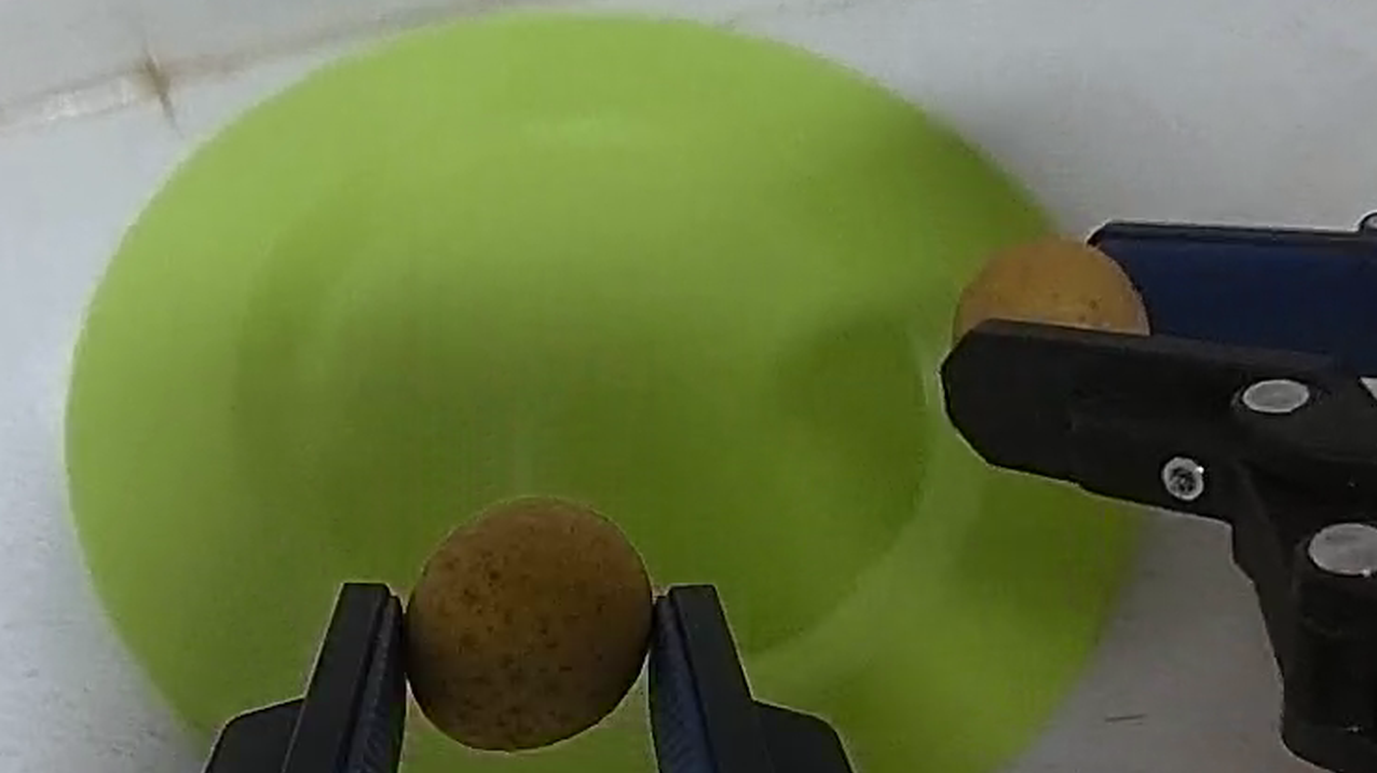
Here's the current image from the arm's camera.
> Give your best guess for how wide the speckled brown-yellow fruit at (533,606) is. No need to be exact.
1 inch.
> I need the actual distance from the speckled brown-yellow fruit at (533,606) to the green plate at (656,278), not the on-screen one. No need to be exact.
6 inches.
